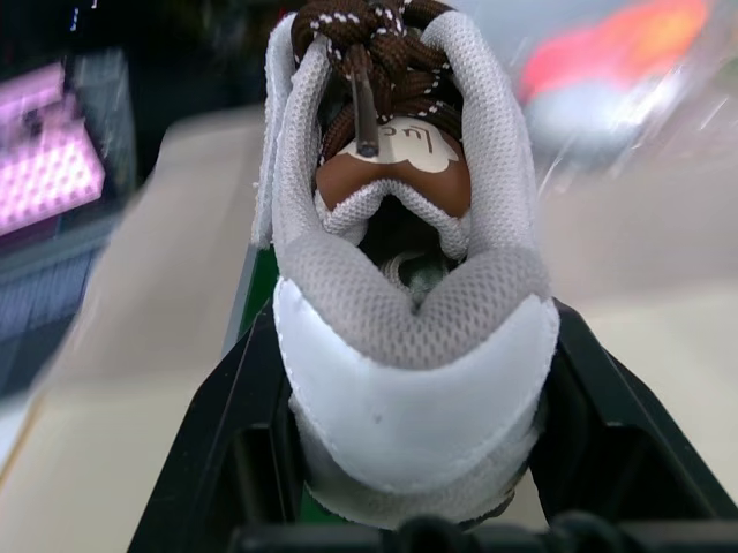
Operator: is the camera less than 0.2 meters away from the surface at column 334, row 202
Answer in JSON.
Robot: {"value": true}
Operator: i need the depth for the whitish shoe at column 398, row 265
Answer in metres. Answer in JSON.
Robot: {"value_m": 0.088}
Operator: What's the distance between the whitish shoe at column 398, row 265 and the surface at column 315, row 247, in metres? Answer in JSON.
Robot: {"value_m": 0.026}
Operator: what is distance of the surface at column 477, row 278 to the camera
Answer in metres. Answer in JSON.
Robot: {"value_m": 0.061}
